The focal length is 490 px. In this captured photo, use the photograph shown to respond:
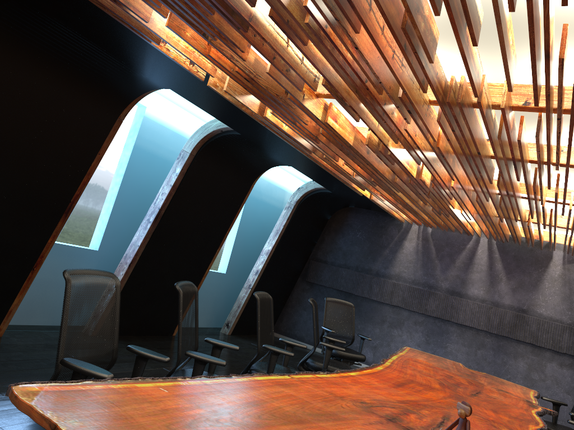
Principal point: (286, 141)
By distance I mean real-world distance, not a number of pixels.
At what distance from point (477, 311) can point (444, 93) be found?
681 centimetres

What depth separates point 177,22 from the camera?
137 inches

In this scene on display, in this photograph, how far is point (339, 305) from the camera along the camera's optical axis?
25.0 feet

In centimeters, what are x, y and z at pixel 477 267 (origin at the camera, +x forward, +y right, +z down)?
(921, 358, 237)

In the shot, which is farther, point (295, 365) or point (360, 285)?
point (360, 285)

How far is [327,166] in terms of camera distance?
6.72m

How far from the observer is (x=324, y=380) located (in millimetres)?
3623

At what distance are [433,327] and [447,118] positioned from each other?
265 inches

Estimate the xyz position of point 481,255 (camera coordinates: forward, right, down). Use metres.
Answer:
(9.25, 3.67, 2.15)

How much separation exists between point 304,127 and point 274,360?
7.28 feet

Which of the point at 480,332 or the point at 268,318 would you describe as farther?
the point at 480,332

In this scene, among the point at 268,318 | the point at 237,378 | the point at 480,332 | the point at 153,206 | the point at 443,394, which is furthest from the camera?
the point at 480,332

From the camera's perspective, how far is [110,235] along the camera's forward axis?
7.21m

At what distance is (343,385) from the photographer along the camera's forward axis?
3621 millimetres

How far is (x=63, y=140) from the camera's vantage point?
204 inches

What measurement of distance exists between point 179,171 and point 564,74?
16.6 feet

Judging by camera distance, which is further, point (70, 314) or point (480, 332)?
point (480, 332)

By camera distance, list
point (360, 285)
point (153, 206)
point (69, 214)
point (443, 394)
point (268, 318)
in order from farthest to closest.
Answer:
point (360, 285) → point (153, 206) → point (69, 214) → point (268, 318) → point (443, 394)

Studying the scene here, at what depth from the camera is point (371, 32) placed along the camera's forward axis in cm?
279

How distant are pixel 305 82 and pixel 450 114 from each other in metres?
1.15

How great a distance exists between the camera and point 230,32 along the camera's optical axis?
11.0 ft

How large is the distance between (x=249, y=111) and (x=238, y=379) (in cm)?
273

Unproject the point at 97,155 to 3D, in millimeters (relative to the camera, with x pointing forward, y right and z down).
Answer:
(5601, -2156, 160)
